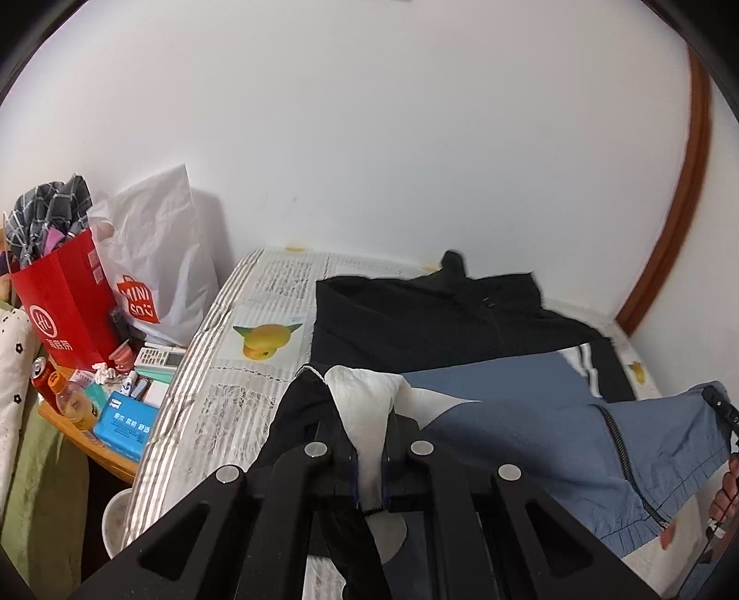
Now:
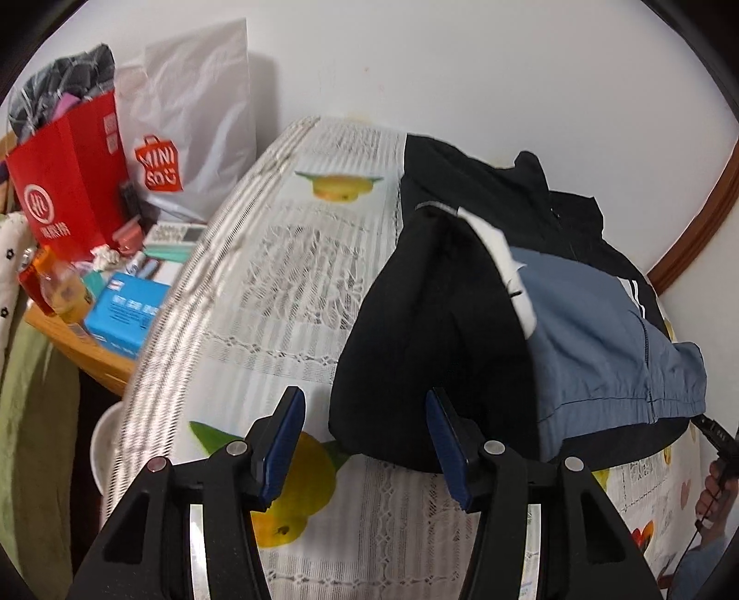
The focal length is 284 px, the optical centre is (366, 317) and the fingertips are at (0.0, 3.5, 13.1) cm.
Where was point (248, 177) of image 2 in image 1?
[200, 331]
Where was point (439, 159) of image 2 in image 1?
[342, 300]
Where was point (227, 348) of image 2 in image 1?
[187, 475]
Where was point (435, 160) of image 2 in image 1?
[339, 302]
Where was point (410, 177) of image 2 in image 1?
[319, 322]
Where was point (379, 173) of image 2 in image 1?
[302, 314]
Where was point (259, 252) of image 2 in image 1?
[204, 409]
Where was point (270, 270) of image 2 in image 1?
[211, 422]
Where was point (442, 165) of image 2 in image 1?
[345, 305]
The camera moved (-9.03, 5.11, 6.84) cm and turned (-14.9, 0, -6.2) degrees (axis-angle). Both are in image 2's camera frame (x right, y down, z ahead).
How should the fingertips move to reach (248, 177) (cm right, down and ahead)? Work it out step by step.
Match in image 1: (200, 331)
Lens distortion: too large to triangulate
Depth ≈ 22.7 cm
Right of the camera ≈ -11.2 cm
Down from the camera ≈ -13.2 cm
From the fingertips = (right, down, depth) − fingertips = (-11.2, -13.2, 22.7) − (0.0, 3.5, 13.1) = (-11.2, -16.7, 9.6) cm
Between the fingers? no
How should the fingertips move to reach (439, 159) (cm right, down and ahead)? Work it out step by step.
Match in image 1: (342, 300)
Lens distortion: too large to triangulate
Depth ≈ 26.0 cm
Right of the camera ≈ 7.6 cm
Down from the camera ≈ -16.7 cm
From the fingertips = (right, down, depth) − fingertips = (7.6, -16.7, 26.0) − (0.0, 3.5, 13.1) = (7.6, -20.2, 12.9) cm
Between the fingers? no
